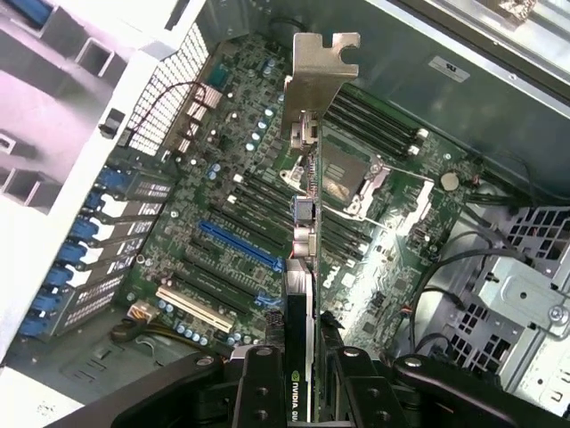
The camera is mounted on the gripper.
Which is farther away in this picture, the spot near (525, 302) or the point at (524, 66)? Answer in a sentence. Of the spot near (525, 302) and the point at (524, 66), the one sitting further away is the spot near (525, 302).
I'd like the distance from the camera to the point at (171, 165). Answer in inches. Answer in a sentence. The point at (171, 165) appears at a camera distance of 14.2 inches.
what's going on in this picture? a black gripper is holding an nvidia graphics card edge-on above the motherboard inside an open computer case.
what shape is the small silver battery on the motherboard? round, like a coin
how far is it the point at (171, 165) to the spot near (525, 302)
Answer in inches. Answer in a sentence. In the real scene, the point at (171, 165) and the spot near (525, 302) are separated by 14.0 inches, point to point.
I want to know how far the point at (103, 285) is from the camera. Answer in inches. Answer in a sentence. The distance between the lens and the point at (103, 285) is 12.6 inches.
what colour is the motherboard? green
